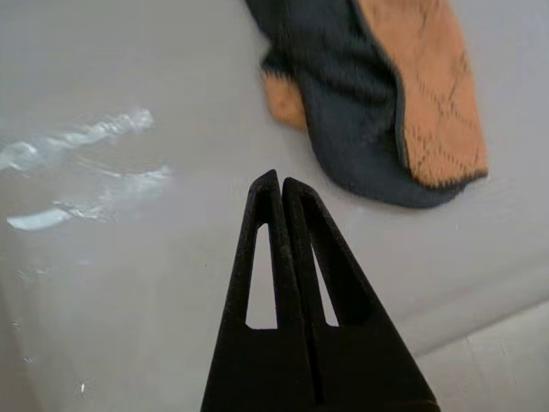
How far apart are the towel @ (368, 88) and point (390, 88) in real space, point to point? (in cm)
1.2cm
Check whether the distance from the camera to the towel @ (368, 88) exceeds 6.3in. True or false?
True
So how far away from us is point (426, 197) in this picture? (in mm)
261mm
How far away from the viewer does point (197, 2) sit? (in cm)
24.8cm
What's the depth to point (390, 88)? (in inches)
9.6in
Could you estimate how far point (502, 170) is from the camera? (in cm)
28.4cm
